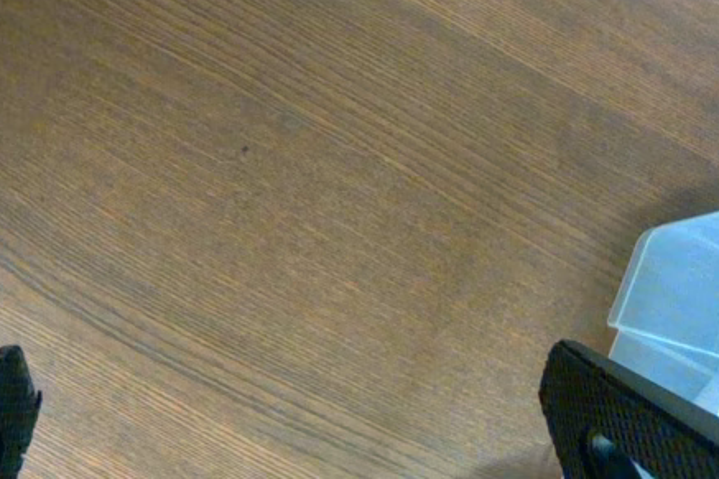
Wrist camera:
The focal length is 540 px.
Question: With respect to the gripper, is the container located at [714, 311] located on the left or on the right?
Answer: In the photo, the container located at [714, 311] is found to the right of the gripper.

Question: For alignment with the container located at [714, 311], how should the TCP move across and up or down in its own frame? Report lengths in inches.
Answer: The in-plane displacement from the gripper axis to the container located at [714, 311] amounts to 10.1 in to the right and 5.5 in down.

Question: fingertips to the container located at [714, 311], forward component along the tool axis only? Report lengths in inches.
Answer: The container located at [714, 311] lies ahead of the gripper tips, along the gripper axis, by 7.3 in.

